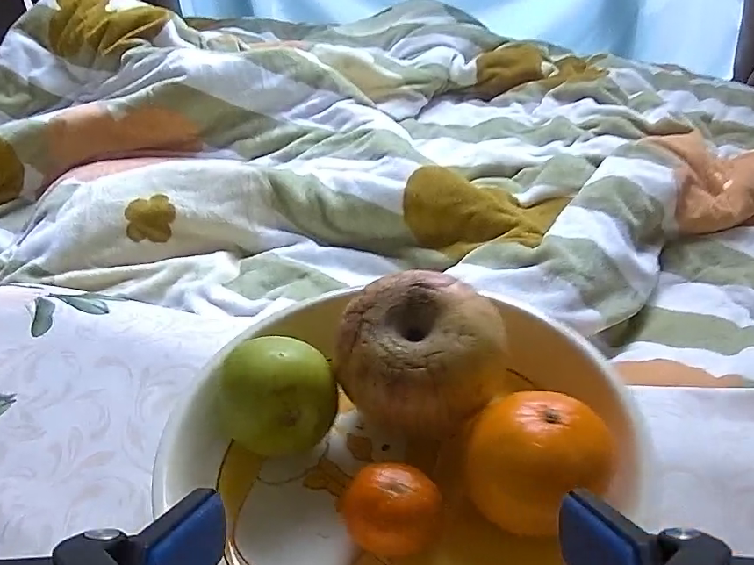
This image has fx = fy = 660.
1. Scanning the photo bottom row first and moving up, which gets encountered earlier, the small mandarin @ [392, 510] or the wrinkled brown apple?
the small mandarin
2. When a scanner sweeps this picture from top to bottom, does it reach the wrinkled brown apple earlier than the small mandarin @ [392, 510]?
yes
3. If the wrinkled brown apple tows the greenish fruit @ [277, 396] behind it, which way is the pair heading in the image, right or left?
right
